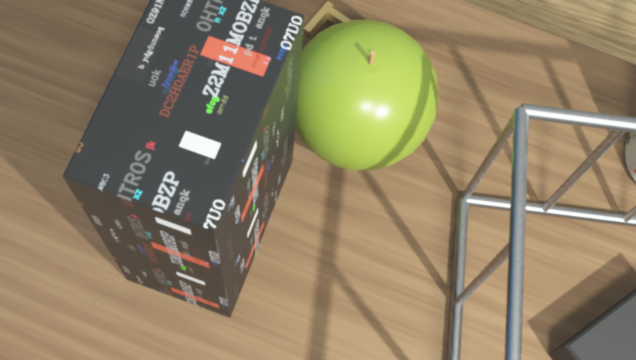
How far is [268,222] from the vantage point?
486 mm

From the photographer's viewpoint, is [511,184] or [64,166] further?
[64,166]

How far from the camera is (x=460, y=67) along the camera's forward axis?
1.728ft

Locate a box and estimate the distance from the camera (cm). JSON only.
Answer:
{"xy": [193, 145], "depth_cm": 32.6}

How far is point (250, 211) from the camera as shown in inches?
15.56

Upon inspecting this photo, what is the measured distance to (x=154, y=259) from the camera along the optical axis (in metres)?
0.396

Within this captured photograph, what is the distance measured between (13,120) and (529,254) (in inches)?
11.91

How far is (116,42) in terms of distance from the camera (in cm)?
51.9

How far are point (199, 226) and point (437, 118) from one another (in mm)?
233

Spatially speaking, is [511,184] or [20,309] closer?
[511,184]

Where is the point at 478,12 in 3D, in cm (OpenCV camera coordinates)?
(10.0, -10.4, 54.1)

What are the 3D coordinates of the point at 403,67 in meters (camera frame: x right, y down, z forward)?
(0.043, -0.057, 0.442)

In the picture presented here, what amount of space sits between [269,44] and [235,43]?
1.4 centimetres

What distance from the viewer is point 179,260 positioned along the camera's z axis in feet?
1.249

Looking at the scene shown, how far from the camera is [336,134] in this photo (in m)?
0.444

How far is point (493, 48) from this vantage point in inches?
20.96

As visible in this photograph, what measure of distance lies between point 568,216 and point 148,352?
24.3cm

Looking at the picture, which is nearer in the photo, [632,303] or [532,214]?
[632,303]
